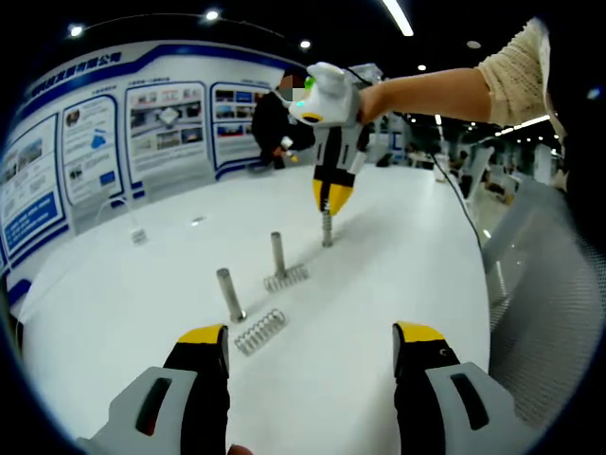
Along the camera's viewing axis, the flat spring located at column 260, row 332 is 0.161 meters out.
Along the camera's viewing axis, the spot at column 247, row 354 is 0.142 meters out.
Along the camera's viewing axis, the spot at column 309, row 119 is 0.220 meters out.
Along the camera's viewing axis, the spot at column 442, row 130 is 3.286 meters out.
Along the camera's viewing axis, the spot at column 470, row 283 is 0.193 meters out.
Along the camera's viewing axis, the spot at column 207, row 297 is 0.209 meters out.
